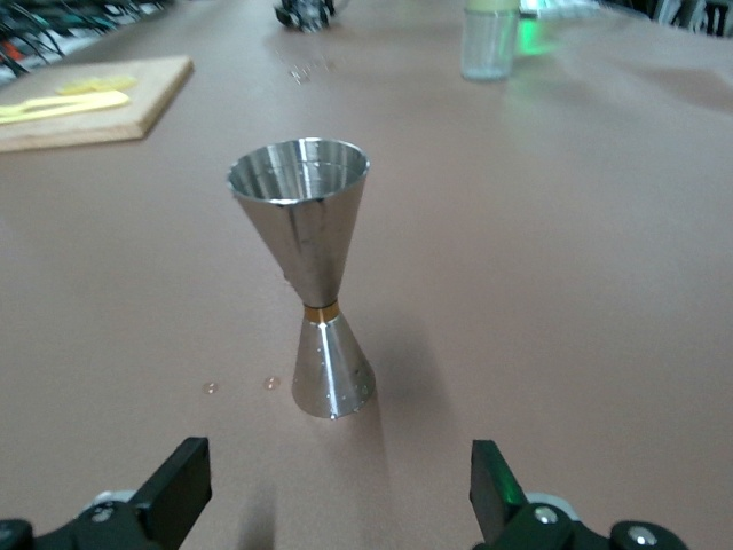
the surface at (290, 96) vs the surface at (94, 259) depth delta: 0.29 m.
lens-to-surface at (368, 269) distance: 0.29 m.
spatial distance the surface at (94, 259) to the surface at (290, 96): 0.38 m.
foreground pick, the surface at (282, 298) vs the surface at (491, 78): The surface at (282, 298).
